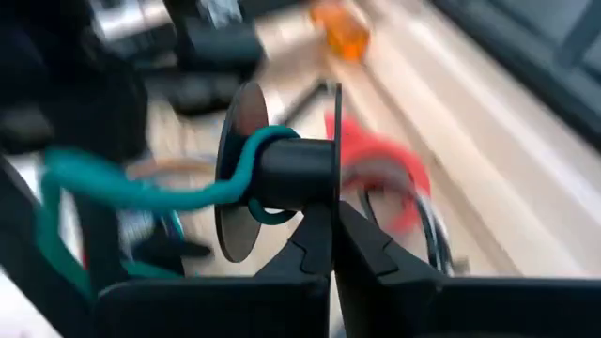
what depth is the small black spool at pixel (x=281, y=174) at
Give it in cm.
Somewhere near 11.3 centimetres.

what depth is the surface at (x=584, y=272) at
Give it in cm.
Somewhere near 25.1 centimetres.

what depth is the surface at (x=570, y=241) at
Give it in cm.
Somewhere near 26.5 centimetres.

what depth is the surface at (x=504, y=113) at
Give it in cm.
Somewhere near 34.6 centimetres.

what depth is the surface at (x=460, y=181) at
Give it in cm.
Somewhere near 31.0 centimetres.

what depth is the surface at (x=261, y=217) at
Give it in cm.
Somewhere near 11.8 centimetres.

